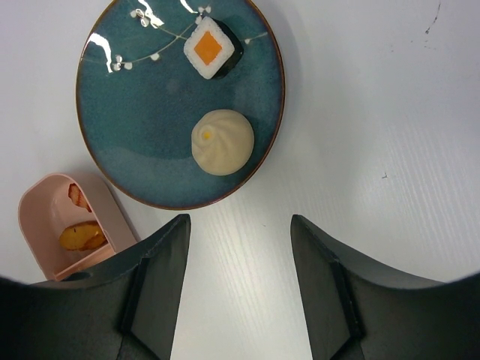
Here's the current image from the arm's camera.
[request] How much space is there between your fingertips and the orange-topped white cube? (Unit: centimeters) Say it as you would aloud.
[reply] Seventeen centimetres
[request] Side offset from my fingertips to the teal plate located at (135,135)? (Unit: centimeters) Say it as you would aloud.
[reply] Eleven centimetres to the left
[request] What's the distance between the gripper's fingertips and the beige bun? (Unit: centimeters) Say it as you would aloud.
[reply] Eleven centimetres
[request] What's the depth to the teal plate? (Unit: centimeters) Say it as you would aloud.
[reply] Thirty-one centimetres
